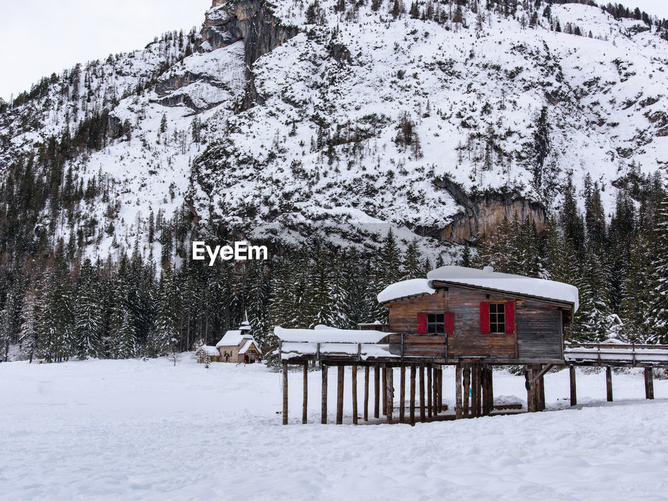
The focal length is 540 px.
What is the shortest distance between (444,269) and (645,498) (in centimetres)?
1782

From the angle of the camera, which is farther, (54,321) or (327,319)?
(54,321)

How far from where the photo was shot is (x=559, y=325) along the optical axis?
2612cm

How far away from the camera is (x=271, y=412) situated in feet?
106

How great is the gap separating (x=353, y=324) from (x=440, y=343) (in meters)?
37.0

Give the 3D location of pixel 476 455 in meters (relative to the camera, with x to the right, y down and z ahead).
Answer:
(4.07, 5.88, 15.68)

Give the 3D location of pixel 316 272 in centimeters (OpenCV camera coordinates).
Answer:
(-210, 267, 6554)

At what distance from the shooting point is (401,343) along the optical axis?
25998mm

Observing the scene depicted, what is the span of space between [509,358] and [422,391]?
15.1ft

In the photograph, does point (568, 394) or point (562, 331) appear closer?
point (562, 331)

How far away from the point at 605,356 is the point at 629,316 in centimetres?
2268

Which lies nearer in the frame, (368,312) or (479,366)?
(479,366)

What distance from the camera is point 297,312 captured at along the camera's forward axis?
201 ft

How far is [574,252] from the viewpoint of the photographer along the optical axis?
229 feet

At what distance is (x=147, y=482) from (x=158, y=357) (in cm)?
6436

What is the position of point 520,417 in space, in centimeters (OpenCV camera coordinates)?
(767, 689, 2258)

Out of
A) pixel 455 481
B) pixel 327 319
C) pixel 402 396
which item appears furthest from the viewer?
pixel 327 319

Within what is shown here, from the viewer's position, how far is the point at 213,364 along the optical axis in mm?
70690

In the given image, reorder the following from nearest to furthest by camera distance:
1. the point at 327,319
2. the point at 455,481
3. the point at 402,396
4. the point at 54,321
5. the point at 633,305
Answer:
the point at 455,481
the point at 402,396
the point at 633,305
the point at 327,319
the point at 54,321

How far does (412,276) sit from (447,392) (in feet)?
78.6

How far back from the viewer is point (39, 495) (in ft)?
43.3

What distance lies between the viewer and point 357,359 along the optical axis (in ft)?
83.3

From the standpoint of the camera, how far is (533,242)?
214ft
